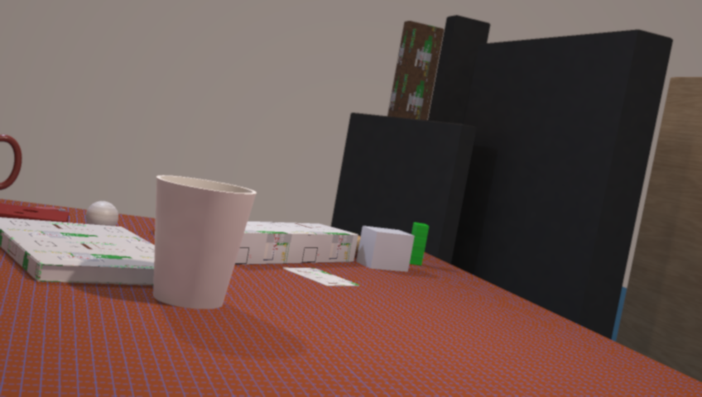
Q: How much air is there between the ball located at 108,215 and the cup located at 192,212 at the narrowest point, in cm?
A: 26.2
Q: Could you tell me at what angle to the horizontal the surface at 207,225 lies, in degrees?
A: 83
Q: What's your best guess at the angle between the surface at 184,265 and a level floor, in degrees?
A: 83
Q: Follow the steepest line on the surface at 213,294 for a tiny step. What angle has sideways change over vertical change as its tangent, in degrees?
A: 7
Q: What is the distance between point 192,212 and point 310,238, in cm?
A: 37.1
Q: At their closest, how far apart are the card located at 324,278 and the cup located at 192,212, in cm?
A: 18.7
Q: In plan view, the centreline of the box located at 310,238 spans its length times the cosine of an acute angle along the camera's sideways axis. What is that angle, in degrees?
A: 51
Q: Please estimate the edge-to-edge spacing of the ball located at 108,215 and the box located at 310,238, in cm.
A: 10.2
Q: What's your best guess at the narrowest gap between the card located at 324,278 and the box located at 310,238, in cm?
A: 2.2
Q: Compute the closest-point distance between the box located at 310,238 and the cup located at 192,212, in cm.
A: 17.1
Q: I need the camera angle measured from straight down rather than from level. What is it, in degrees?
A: 85
